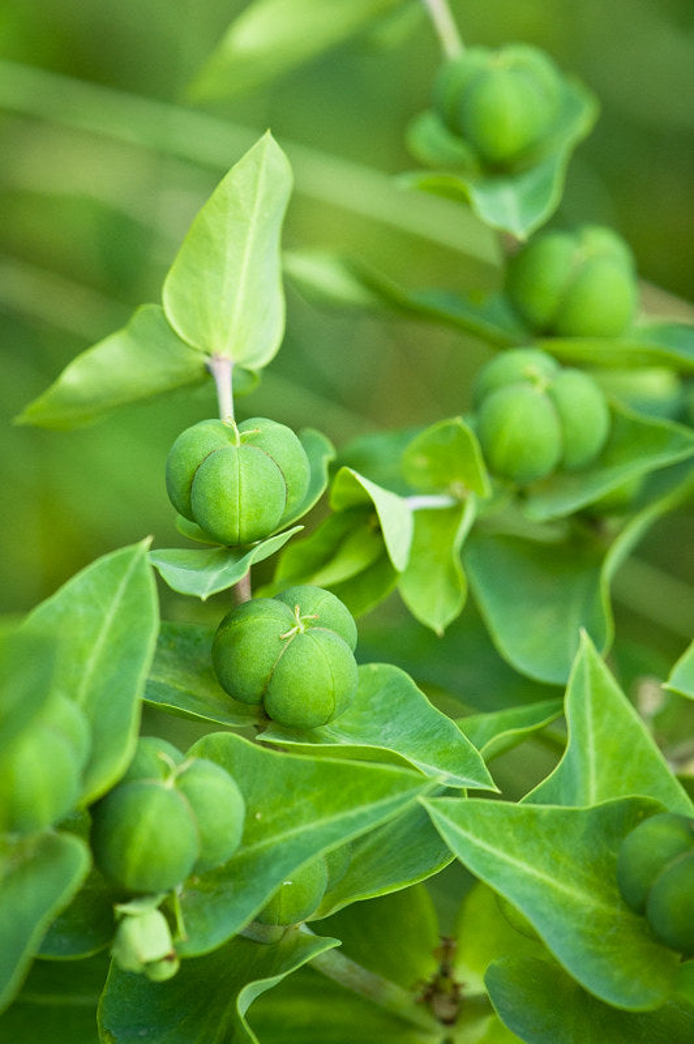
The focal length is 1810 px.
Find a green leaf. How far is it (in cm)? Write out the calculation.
Position in the image: (106, 651)
Opposite edges: (103, 792), (106, 555)
Span in pixels = √((106 - 103)² + (792 - 555)²) = 237 px
Physical span ≈ 2.2 cm
Depth = focal length · physical span / span in pixels = 1810 · 2.2 / 237 = 16.8 cm
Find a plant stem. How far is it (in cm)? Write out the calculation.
Position in the image: (372, 987)
Opposite edges: (300, 929), (440, 1028)
Span in pixels = √((440 - 300)² + (1028 - 929)²) = 171 px
Physical span ≈ 1.9 cm
Depth = focal length · physical span / span in pixels = 1810 · 1.9 / 171 = 20.1 cm
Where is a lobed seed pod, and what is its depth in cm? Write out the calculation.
Position in the image: (290, 655)
Opposite edges: (217, 632), (356, 677)
Span in pixels = √((356 - 217)² + (677 - 632)²) = 146 px
Physical span ≈ 1.4 cm
Depth = focal length · physical span / span in pixels = 1810 · 1.4 / 146 = 17.4 cm
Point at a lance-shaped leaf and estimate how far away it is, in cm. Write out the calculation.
Position in the image: (285, 828)
Opposite edges: (183, 914), (384, 765)
Span in pixels = √((384 - 183)² + (914 - 765)²) = 250 px
Physical span ≈ 2.3 cm
Depth = focal length · physical span / span in pixels = 1810 · 2.3 / 250 = 16.7 cm
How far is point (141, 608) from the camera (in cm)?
16.4
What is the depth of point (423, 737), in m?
0.18
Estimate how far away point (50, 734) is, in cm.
15.2
